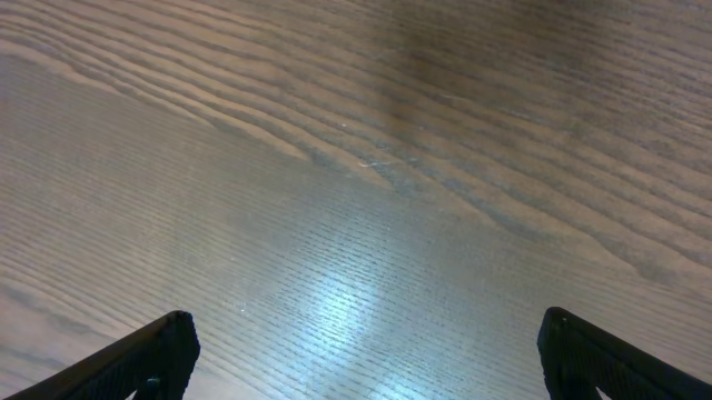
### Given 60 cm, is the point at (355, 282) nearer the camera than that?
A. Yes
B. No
A

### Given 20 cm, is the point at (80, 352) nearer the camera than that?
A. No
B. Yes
A

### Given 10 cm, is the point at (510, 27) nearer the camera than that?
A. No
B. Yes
A

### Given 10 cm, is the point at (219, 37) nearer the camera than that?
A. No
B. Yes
A

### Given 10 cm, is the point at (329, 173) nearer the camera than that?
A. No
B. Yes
A

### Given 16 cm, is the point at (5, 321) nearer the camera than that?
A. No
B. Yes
A

